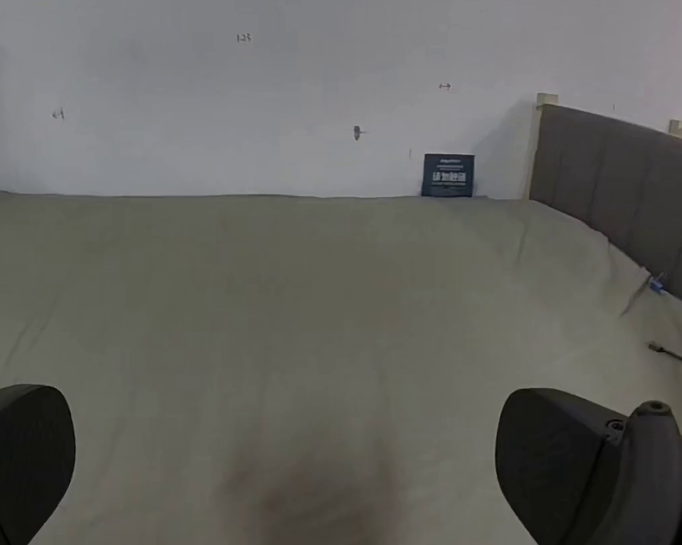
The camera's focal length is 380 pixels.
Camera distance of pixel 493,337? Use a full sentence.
Seen from the camera, pixel 493,337 lies at a depth of 0.536 metres.
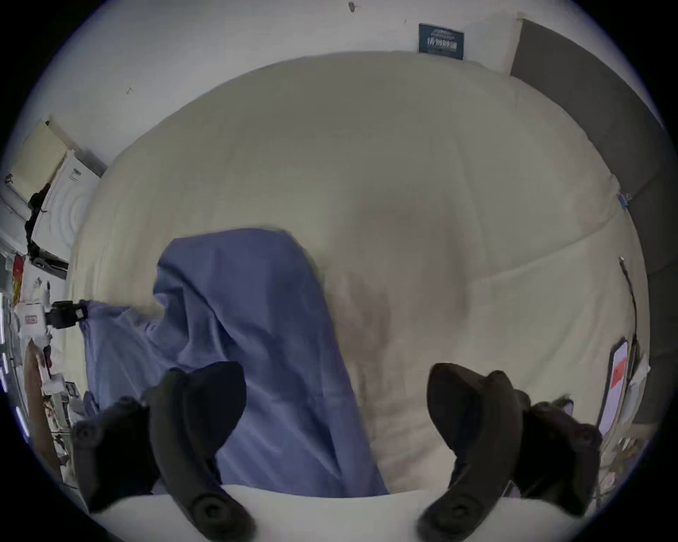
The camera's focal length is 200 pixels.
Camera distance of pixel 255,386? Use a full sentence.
Seen from the camera, pixel 255,386 lies at a depth of 0.131 metres.
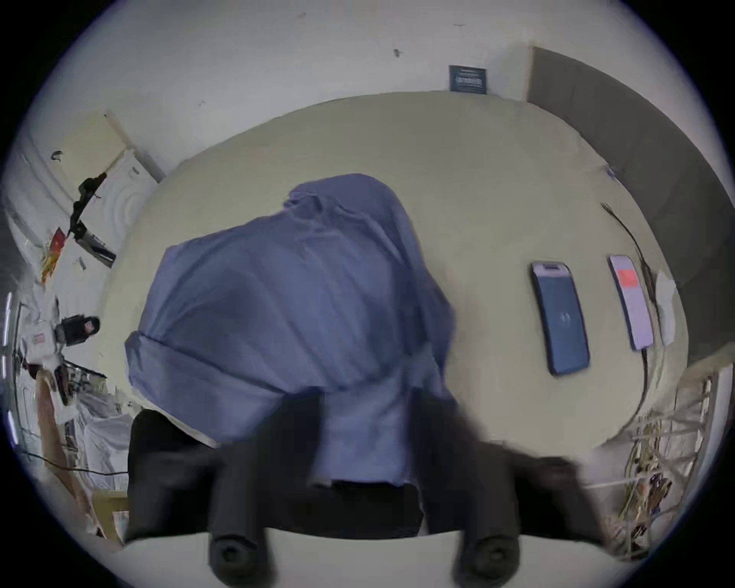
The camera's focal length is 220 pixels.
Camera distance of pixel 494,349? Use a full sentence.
Seen from the camera, pixel 494,349 lies at a depth of 0.216 metres.
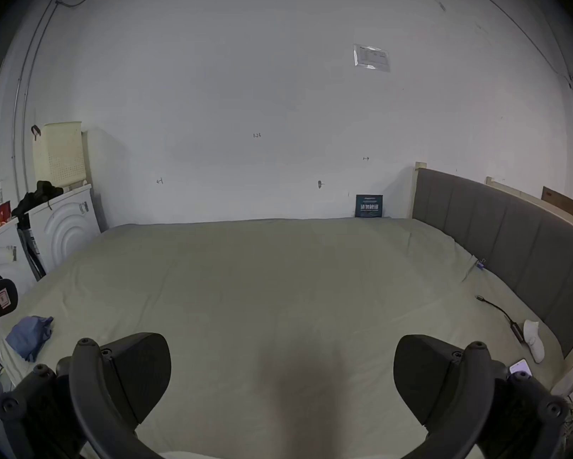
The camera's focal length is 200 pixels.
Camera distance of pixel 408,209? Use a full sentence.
Seen from the camera, pixel 408,209 lies at a depth of 1.130 metres.
